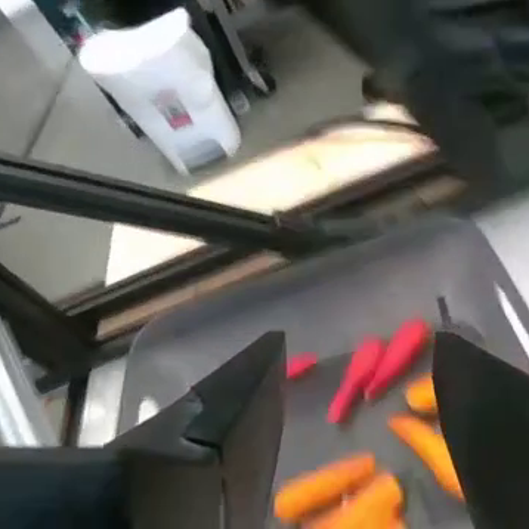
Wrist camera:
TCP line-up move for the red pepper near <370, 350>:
right: 0.8 inches; down: 3.7 inches
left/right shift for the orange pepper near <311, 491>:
left: 0.6 inches
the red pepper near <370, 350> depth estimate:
11.4 inches
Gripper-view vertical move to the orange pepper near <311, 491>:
down
